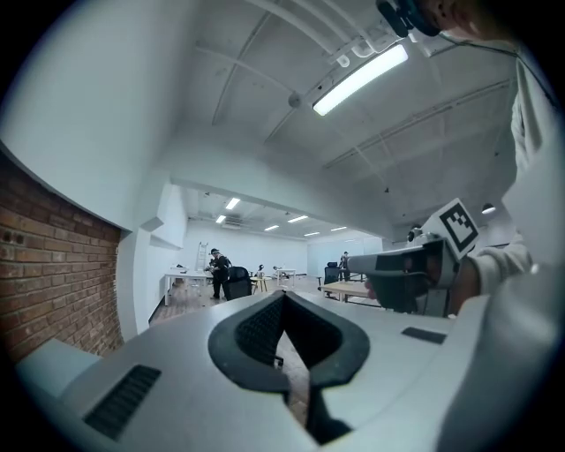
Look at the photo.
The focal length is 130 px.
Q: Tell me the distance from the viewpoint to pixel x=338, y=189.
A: About 336.9cm.
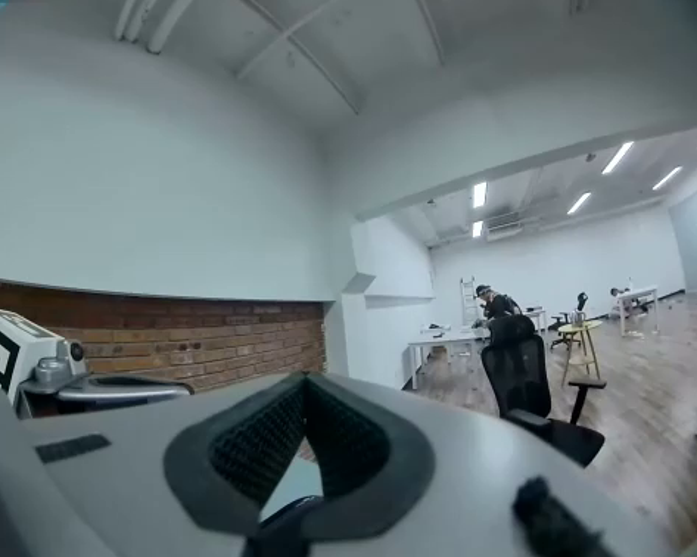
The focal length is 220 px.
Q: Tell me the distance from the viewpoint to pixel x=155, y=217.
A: About 70.6cm.
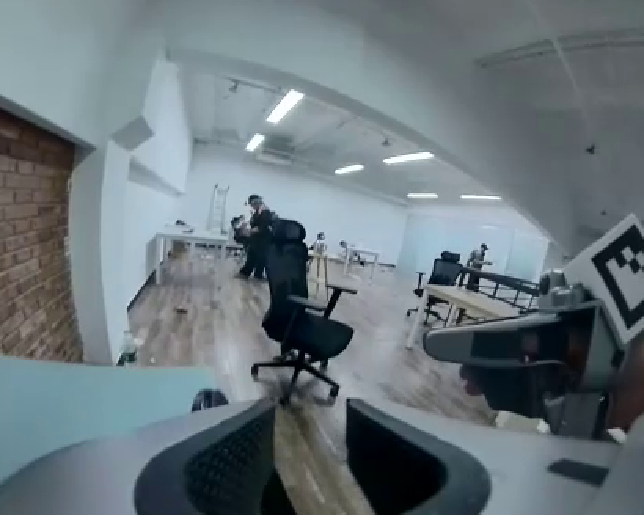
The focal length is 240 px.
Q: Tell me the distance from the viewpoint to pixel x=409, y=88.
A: About 188.4cm.
